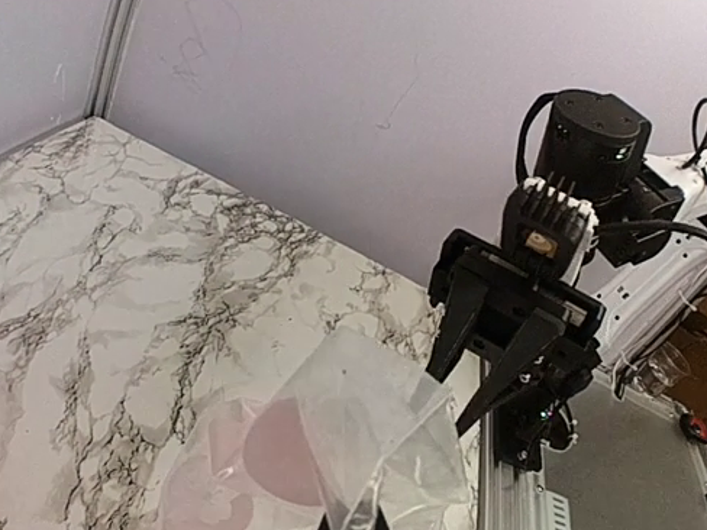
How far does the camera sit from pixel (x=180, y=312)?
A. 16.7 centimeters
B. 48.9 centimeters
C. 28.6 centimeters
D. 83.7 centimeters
B.
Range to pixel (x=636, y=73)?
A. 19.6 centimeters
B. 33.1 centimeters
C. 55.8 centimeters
C.
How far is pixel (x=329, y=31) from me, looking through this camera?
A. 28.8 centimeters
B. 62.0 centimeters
B.
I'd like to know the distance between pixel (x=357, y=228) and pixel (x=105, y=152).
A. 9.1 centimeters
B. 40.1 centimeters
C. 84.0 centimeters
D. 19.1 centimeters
B.
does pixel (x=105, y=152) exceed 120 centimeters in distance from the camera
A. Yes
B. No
B.
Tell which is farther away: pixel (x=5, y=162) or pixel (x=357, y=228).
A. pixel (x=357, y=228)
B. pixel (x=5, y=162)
A.
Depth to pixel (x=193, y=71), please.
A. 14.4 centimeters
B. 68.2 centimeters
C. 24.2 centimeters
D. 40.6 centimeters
B.
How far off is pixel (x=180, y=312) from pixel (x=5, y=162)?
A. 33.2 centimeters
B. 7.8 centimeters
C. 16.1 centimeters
A.
